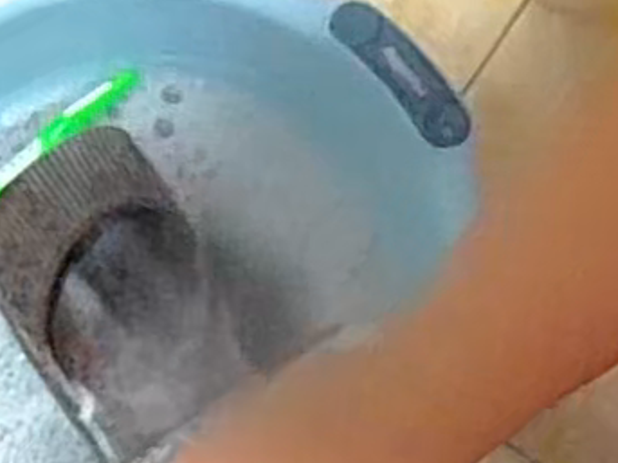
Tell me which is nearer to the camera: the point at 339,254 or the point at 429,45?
the point at 339,254

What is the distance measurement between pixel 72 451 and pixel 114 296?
0.088 m

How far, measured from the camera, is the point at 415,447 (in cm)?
40.5

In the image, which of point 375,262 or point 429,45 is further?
point 429,45

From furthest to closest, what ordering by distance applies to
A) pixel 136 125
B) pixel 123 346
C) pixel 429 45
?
pixel 429 45
pixel 136 125
pixel 123 346

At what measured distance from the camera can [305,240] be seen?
68.6 cm

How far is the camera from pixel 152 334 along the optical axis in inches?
25.51

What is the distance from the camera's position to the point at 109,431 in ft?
2.013

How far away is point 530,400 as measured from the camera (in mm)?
384

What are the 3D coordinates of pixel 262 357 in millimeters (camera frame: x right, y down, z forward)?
(-25, 68, 652)

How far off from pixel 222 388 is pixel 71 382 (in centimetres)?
8.0

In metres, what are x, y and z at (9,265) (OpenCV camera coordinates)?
(-0.161, 0.018, 0.637)

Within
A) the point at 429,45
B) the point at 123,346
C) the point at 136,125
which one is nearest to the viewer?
the point at 123,346

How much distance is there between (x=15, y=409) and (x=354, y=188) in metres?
0.224

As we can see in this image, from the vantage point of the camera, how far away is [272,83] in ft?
2.233

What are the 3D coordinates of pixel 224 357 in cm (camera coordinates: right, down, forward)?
(-4.6, 6.8, 64.8)

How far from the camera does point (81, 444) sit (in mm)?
648

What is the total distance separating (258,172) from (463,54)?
18.7 centimetres

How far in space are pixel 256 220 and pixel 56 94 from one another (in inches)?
5.50

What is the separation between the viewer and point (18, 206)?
0.634m

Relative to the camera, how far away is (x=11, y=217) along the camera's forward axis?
637 millimetres

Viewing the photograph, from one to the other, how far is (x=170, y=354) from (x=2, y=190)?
13.1cm
